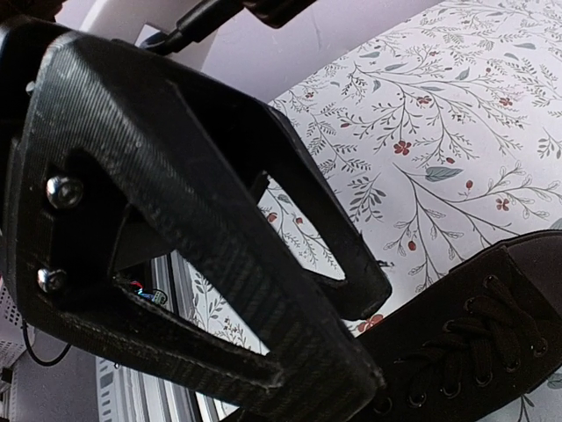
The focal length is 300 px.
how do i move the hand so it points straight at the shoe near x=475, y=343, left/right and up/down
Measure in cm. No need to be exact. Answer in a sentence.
I'd say 9 cm right and 1 cm down.
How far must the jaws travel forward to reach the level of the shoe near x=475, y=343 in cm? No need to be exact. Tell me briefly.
Approx. 1 cm.
